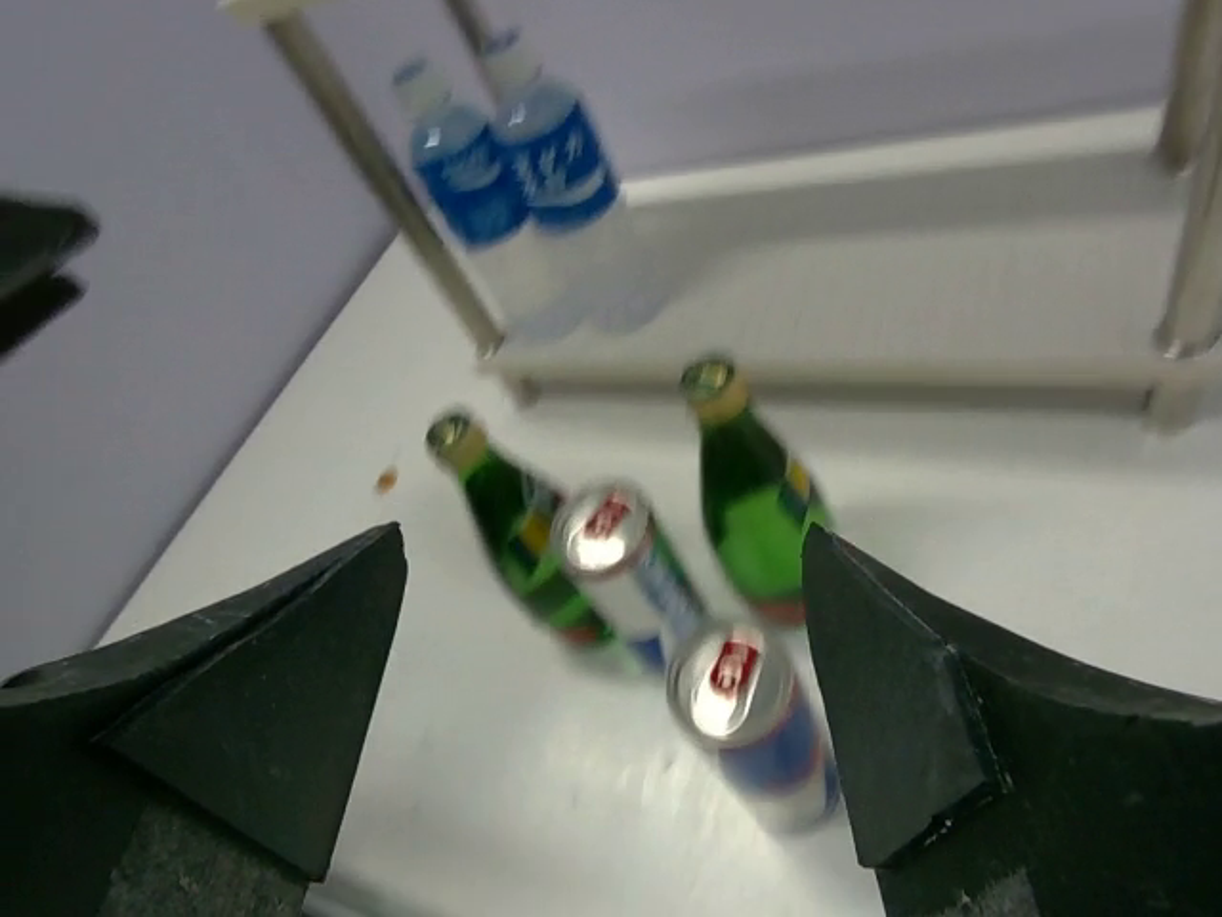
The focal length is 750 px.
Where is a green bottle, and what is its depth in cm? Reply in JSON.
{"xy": [760, 501], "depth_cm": 35.9}
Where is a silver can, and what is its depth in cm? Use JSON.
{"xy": [608, 543], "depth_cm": 35.4}
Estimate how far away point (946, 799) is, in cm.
8.1
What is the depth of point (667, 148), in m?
0.791
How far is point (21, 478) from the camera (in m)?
0.619
